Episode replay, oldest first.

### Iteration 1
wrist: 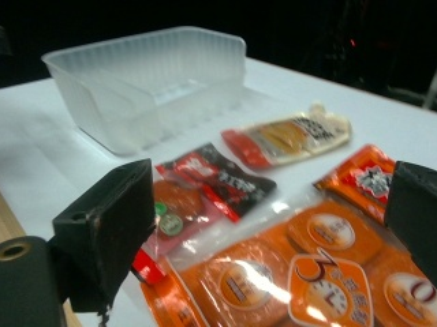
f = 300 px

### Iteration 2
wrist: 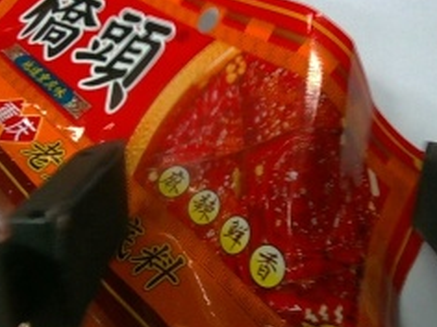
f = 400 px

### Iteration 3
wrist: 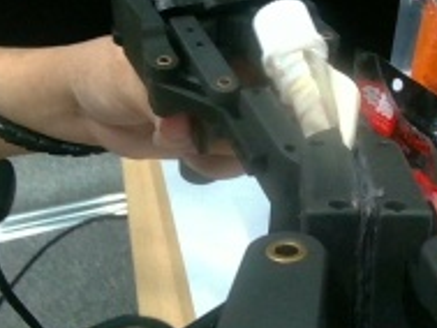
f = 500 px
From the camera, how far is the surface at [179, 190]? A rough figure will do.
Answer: approx. 48 cm
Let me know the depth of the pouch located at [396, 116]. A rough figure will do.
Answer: approx. 31 cm
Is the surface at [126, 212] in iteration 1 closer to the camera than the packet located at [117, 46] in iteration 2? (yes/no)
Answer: yes
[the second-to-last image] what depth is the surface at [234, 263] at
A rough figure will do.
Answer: approx. 9 cm
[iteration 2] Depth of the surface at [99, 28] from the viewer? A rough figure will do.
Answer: approx. 13 cm
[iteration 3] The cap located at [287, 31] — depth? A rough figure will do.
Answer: approx. 16 cm
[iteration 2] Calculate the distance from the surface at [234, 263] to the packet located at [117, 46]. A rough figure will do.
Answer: approx. 8 cm
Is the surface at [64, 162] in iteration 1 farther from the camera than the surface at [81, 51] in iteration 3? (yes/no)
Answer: yes
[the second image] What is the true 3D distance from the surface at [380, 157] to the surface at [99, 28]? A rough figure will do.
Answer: approx. 10 cm
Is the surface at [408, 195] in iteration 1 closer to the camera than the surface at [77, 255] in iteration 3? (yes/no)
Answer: yes
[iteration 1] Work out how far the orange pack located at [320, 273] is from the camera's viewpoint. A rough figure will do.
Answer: approx. 19 cm
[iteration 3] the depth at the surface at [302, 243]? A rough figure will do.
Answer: approx. 8 cm
